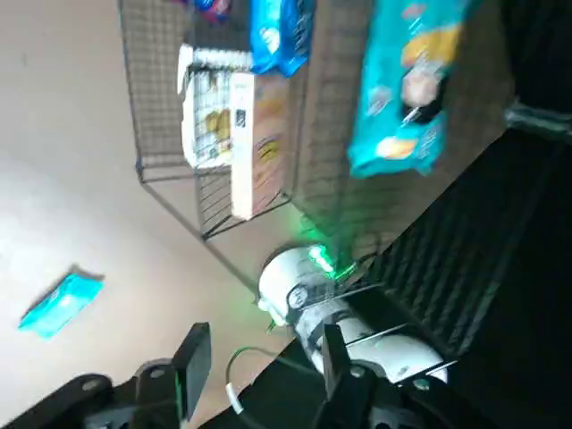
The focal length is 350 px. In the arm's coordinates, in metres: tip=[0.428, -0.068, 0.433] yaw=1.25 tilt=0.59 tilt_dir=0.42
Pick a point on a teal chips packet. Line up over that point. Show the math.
Teal chips packet: at (407, 80)
Where the gripper would land: (158, 114)
Error right in the picture ≈ 0.098 m
Error up in the picture ≈ 0.095 m
Picture right, in the arm's axes = (cos(yaw), sin(yaw)) = (cos(1.25), sin(1.25)) = (0.315, 0.949)
Picture up, in the arm's axes = (-sin(yaw), cos(yaw)) = (-0.949, 0.315)
Move = error right × picture right + error up × picture up = 0.098 × (0.315, 0.949) + 0.095 × (-0.949, 0.315) = (-0.059, 0.123) m
Goal = tip + move = (0.428, -0.068) + (-0.059, 0.123) = (0.369, 0.055) m
Length of the move = √((-0.059)² + 0.123²) = 0.136 m
Lined up before the move (within 0.02 m)? 0.136 ≥ 0.02, so no
